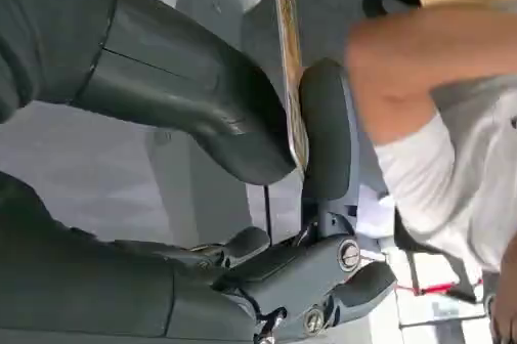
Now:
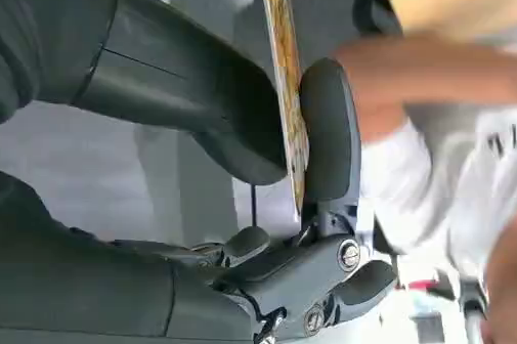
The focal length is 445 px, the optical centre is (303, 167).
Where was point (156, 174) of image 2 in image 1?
[167, 178]
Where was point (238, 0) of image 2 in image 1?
[244, 1]
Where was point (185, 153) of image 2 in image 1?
[195, 157]
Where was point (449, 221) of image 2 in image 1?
[472, 210]
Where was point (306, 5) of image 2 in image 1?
[314, 4]
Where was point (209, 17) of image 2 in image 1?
[216, 19]
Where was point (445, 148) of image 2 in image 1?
[467, 132]
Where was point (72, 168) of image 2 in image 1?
[85, 181]
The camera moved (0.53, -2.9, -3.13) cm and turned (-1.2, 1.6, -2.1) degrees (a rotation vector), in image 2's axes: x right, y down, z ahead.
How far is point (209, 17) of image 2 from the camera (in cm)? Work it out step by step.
In image 1: (216, 19)
Lens distortion: small
Corrected for the turn = (216, 19) rotated by (1.2, -1.6, 2.1) degrees = (208, 4)
Disparity in y = 4 - 17 = -13 px
Pixels from centre = 4 - 167 = -163 px
Depth = (focal length * move down - pixels from centre * move ahead) / disparity = (445 * (-2.9) - (-163) * (-3.13)) / (-13) = (-1290.5 - 510.19) / (-13) = -1800.69 / (-13) = 138.5 cm
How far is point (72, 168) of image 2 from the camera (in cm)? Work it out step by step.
In image 1: (85, 181)
Lens distortion: small
Corrected for the turn = (85, 181) rotated by (1.2, -1.6, 2.1) degrees = (69, 163)
Disparity in y = 163 - 168 = -5 px, too small to triangulate
Depth by eye ~ 281.3 cm
